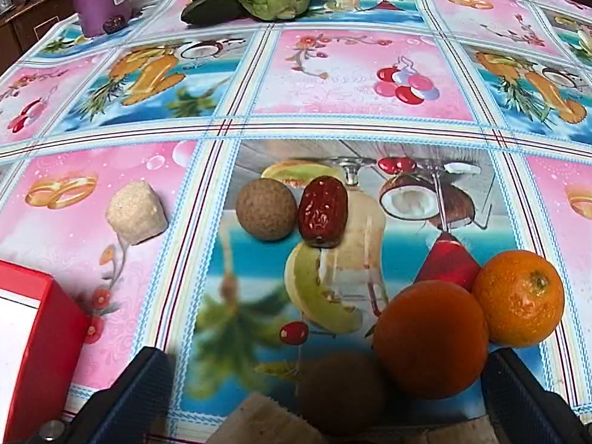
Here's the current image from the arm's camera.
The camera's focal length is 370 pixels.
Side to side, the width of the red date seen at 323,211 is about 1.8cm.
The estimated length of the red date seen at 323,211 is 2.7cm.
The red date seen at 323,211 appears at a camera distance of 12.8cm.
